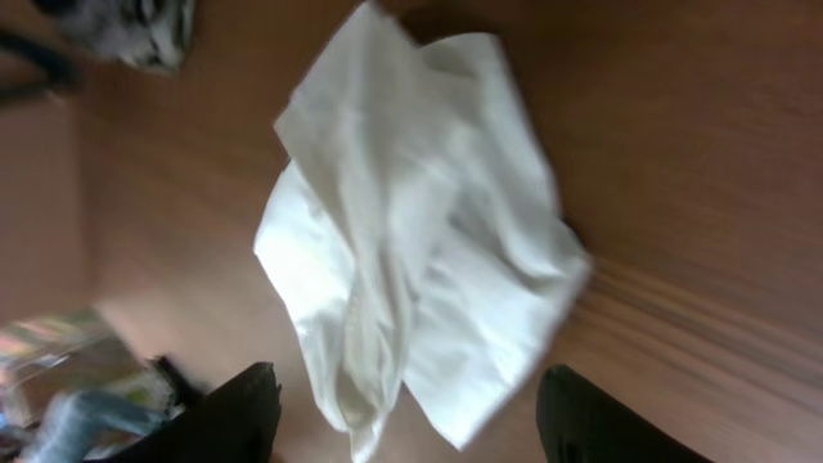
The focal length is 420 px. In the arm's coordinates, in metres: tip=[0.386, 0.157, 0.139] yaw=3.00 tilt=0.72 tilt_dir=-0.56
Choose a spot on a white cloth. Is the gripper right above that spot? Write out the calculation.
White cloth: pixel (425, 259)
Going straight down, the gripper lands at: (589, 266)
Gap right in the image ≈ -0.075 m
Gap up in the image ≈ -0.001 m
Image right, in the arm's axes = (cos(yaw), sin(yaw)) = (cos(3.00), sin(3.00)) = (-0.990, 0.141)
Image up, in the arm's axes = (-sin(yaw), cos(yaw)) = (-0.141, -0.990)
Move = gap right · image right + gap up · image up = -0.075 · (-0.990, 0.141) + (-0.001) · (-0.141, -0.990) = (0.074, -0.010) m
Goal = tip + move = (0.386, 0.157) + (0.074, -0.010) = (0.460, 0.147) m
Length of the move = √(0.074² + (-0.010)²) = 0.075 m
Lined up (within 0.02 m)? 0.075 ≥ 0.02, so no
